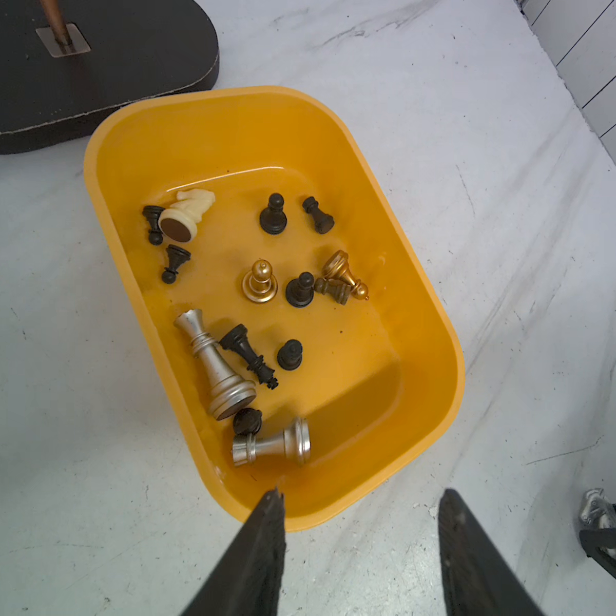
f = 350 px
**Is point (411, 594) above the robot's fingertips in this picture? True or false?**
False.

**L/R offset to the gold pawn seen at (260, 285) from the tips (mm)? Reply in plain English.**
For the gold pawn seen at (260, 285): 62 mm to the left.

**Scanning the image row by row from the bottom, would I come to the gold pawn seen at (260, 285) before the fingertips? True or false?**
False.

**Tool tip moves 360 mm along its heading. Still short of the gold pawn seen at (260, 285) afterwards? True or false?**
false

